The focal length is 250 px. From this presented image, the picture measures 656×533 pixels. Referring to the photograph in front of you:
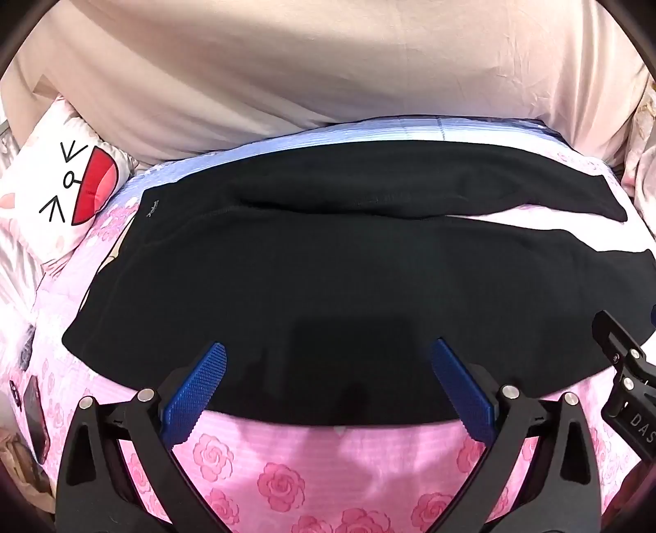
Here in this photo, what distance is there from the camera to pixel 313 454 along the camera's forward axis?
0.135 meters

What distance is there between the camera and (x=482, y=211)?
9.17 inches

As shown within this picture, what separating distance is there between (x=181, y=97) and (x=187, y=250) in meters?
0.300

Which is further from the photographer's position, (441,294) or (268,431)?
(441,294)

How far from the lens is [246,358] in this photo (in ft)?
0.587

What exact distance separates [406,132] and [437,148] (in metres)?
0.142

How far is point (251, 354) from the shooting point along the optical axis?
0.180m

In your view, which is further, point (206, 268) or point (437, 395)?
point (206, 268)

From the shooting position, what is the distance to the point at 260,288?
214 mm

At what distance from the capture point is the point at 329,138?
1.284ft

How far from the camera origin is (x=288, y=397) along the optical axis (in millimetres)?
158

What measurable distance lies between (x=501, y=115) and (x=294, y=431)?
22.54 inches

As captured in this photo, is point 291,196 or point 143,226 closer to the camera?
point 291,196

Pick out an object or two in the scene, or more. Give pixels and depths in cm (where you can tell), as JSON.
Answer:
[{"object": "white cartoon-face pillow", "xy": [70, 192]}, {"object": "phone", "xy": [34, 415]}, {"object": "pink rose-print bedspread", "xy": [288, 472], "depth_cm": 12.8}, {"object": "beige quilt", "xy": [328, 74], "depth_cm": 28.1}]

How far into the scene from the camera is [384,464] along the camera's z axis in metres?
0.124

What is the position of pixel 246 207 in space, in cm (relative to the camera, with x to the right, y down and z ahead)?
(-8.7, -6.6, 26.1)

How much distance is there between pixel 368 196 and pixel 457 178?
100 mm

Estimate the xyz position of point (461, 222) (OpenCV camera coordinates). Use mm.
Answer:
(137, -46, 229)
